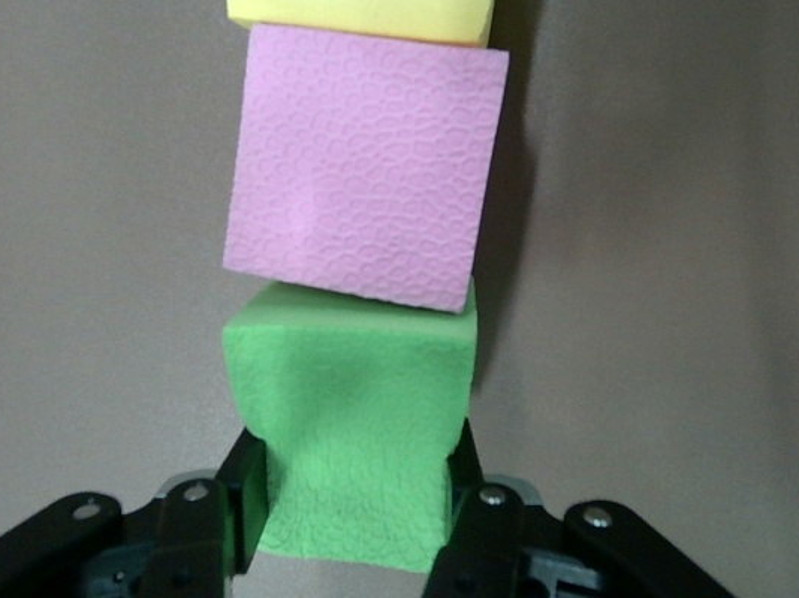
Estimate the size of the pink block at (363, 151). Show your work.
True size ≈ 6.0 cm
Endpoints: (344, 293), (380, 38)
Size in pixels = √((380 − 344)² + (293 − 38)²) = 258 px
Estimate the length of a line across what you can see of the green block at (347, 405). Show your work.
True size ≈ 6.4 cm
Endpoints: (344, 559), (350, 296)
Size in pixels = √((350 − 344)² + (559 − 296)²) = 263 px
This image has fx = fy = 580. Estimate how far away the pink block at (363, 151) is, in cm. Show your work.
Depth = focal length × true size ÷ size in pixels = 580 × 6.0 ÷ 258 = 13.5 cm
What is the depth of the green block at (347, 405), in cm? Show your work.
Depth = focal length × true size ÷ size in pixels = 580 × 6.4 ÷ 263 = 14.1 cm
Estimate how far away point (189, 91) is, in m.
0.197
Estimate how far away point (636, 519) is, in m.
0.109
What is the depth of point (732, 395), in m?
0.204
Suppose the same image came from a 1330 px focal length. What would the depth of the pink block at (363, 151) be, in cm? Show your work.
Depth = focal length × true size ÷ size in pixels = 1330 × 6.0 ÷ 258 = 30.9 cm
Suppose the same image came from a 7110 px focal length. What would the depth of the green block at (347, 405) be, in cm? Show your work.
Depth = focal length × true size ÷ size in pixels = 7110 × 6.4 ÷ 263 = 173.0 cm
